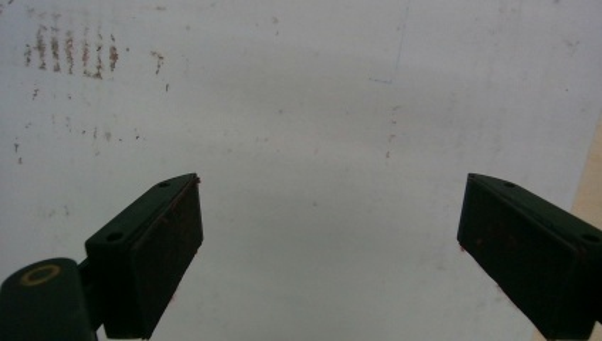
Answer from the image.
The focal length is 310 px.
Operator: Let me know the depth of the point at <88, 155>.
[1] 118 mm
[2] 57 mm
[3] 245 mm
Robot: [3]
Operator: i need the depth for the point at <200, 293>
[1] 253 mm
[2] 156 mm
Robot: [1]
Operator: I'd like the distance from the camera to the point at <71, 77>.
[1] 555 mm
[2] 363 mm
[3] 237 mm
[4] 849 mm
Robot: [3]
